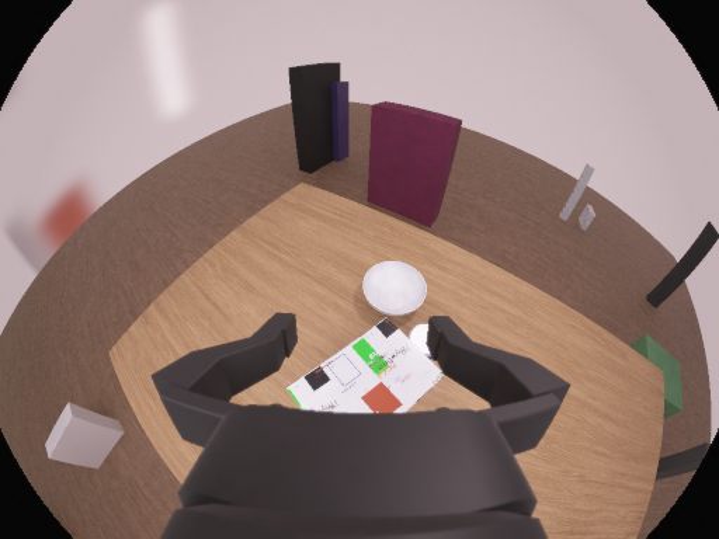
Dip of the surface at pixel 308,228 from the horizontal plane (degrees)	0
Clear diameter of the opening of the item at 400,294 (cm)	15
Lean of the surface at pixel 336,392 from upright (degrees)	90
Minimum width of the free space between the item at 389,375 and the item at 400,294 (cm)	11
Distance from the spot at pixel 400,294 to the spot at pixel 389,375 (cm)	37
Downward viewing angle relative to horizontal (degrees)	51
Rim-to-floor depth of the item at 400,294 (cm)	6
